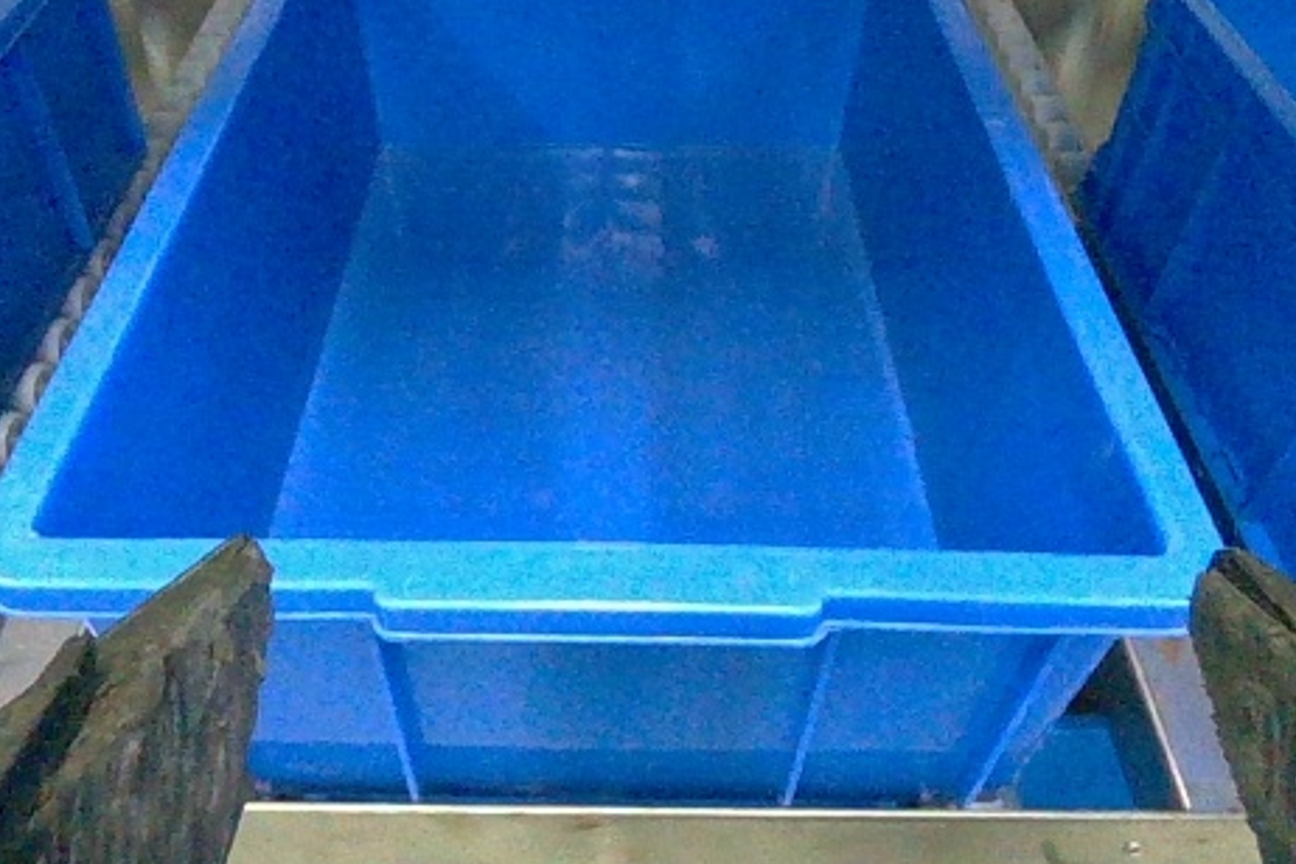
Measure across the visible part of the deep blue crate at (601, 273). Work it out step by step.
Actual size ≈ 35.5 cm
Opposite edges: (74, 350), (1129, 350)
Size in pixels = 1129 - 74 = 1055 px
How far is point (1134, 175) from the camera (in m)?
0.60
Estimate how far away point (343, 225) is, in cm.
67.0
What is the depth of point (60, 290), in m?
0.60
